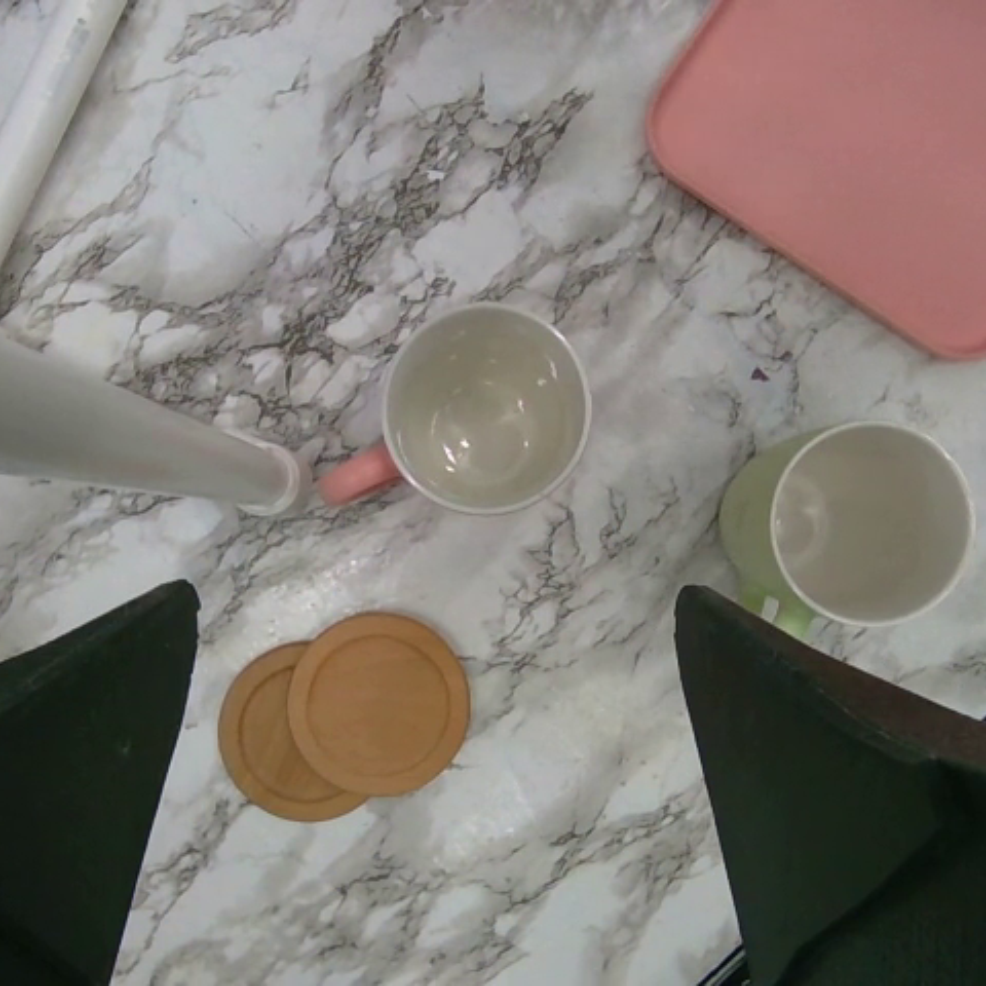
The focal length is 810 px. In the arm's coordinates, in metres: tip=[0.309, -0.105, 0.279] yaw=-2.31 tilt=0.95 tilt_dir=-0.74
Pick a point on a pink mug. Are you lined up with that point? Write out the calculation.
Pink mug: at (485, 399)
Where the gripper would land if lowered straight down: (462, 577)
Offset right in the picture ≈ 0.013 m
Offset up in the picture ≈ 0.089 m
Picture right, in the arm's axes = (cos(yaw), sin(yaw)) = (cos(-2.31), sin(-2.31)) = (-0.674, -0.739)
Picture up, in the arm's axes = (-sin(yaw), cos(yaw)) = (0.739, -0.674)
Move = offset right × picture right + offset up × picture up = 0.013 × (-0.674, -0.739) + 0.089 × (0.739, -0.674) = (0.057, -0.070) m
New position = tip + move = (0.309, -0.105) + (0.057, -0.070) = (0.366, -0.175) m
Distance to move = √(0.057² + (-0.070)²) = 0.090 m
Lined up (within 0.02 m)? 0.090 ≥ 0.02, so no
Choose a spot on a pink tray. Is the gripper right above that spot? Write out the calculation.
Pink tray: at (919, 148)
Where the gripper would land if lowered straight down: (462, 577)
Offset right in the picture ≈ 0.240 m
Offset up in the picture ≈ 0.220 m
Picture right, in the arm's axes = (cos(yaw), sin(yaw)) = (cos(-2.31), sin(-2.31)) = (-0.674, -0.739)
Picture up, in the arm's axes = (-sin(yaw), cos(yaw)) = (0.739, -0.674)
Move = offset right × picture right + offset up × picture up = 0.240 × (-0.674, -0.739) + 0.220 × (0.739, -0.674) = (0.001, -0.326) m
New position = tip + move = (0.309, -0.105) + (0.001, -0.326) = (0.310, -0.431) m
Distance to move = √(0.001² + (-0.326)²) = 0.326 m
Lined up (within 0.02 m)? 0.326 ≥ 0.02, so no
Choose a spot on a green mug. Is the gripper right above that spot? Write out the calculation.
Green mug: at (845, 522)
Where the gripper would land if lowered straight down: (462, 577)
Offset right in the picture ≈ 0.188 m
Offset up in the picture ≈ 0.025 m
Picture right, in the arm's axes = (cos(yaw), sin(yaw)) = (cos(-2.31), sin(-2.31)) = (-0.674, -0.739)
Picture up, in the arm's axes = (-sin(yaw), cos(yaw)) = (0.739, -0.674)
Move = offset right × picture right + offset up × picture up = 0.188 × (-0.674, -0.739) + 0.025 × (0.739, -0.674) = (-0.108, -0.156) m
New position = tip + move = (0.309, -0.105) + (-0.108, -0.156) = (0.201, -0.261) m
Distance to move = √((-0.108)² + (-0.156)²) = 0.190 m
Lined up (within 0.02 m)? 0.190 ≥ 0.02, so no
